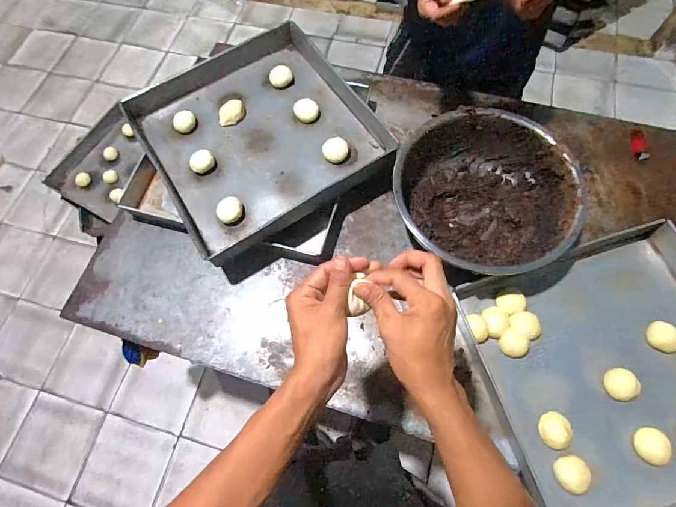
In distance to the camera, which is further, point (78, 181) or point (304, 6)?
point (304, 6)

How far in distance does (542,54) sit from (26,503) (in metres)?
2.911

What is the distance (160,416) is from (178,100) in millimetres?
1148

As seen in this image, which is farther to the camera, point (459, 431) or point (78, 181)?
point (78, 181)

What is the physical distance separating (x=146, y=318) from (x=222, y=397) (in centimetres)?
78.1

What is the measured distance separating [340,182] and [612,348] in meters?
0.627

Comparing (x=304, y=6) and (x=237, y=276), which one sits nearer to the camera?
(x=237, y=276)

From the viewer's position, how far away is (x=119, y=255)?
0.779 metres

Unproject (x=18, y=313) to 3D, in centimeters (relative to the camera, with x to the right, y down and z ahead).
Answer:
(-131.1, 24.8, 149.1)

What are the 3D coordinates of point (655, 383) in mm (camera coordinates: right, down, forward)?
(584, 240, 669)

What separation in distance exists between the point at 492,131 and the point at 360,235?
1.156 feet

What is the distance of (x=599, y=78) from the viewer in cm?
179.5

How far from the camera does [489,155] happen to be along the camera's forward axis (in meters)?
0.806

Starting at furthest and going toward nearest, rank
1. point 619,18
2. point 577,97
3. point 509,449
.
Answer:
1. point 619,18
2. point 577,97
3. point 509,449

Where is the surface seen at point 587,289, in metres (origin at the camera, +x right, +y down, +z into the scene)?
(0.516, 0.074, 0.751)

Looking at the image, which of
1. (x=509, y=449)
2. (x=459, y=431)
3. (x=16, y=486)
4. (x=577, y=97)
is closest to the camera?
(x=459, y=431)

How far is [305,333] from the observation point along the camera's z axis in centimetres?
35.9

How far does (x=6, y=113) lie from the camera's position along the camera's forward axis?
1.844m

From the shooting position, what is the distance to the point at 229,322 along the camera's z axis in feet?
2.404

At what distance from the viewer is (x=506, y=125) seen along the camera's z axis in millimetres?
748

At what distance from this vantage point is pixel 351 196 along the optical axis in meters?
0.770

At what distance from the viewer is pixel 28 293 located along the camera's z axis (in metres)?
1.571

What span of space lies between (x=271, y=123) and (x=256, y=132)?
40mm
